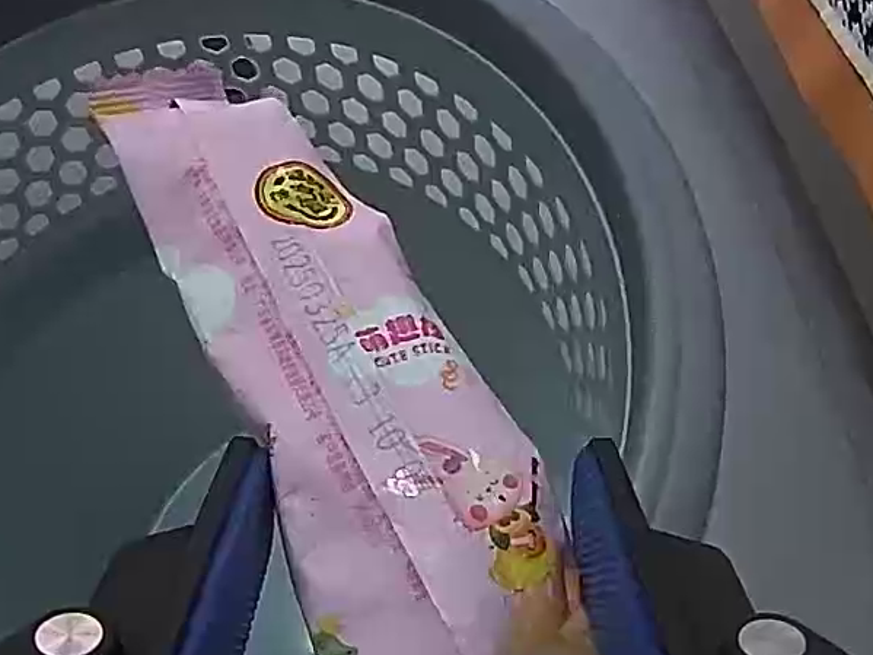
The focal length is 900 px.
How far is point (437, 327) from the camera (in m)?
0.125
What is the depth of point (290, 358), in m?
0.118
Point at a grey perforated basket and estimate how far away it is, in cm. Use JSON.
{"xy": [25, 403], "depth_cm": 31.8}
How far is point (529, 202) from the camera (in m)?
0.235
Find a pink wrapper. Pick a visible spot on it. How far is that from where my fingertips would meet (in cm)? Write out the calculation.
Where the fingertips would meet: pixel (434, 509), depth ≈ 12.9 cm
Pink wrapper: pixel (421, 528), depth ≈ 10.5 cm
Ahead = object depth − fingertip depth = 10.5 − 12.9 = -2.4 cm
Right of the fingertips ≈ -0.2 cm
Down from the fingertips ≈ -0.4 cm
Straight-line distance = √(ahead² + right² + down²) = √((-2.4)² + (-0.2)² + (-0.4)²) = 2.4 cm
